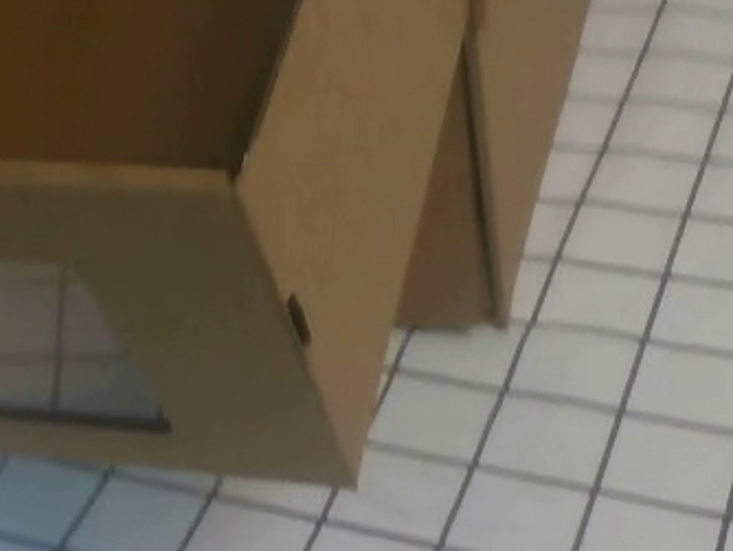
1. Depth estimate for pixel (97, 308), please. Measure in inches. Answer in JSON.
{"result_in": 12}
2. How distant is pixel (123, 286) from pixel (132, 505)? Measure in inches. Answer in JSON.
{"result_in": 9}
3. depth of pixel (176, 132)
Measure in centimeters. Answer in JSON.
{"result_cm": 46}
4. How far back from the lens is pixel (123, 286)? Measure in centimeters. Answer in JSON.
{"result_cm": 29}
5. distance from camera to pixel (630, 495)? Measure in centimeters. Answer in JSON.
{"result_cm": 48}
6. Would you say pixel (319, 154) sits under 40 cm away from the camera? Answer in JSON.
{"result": true}
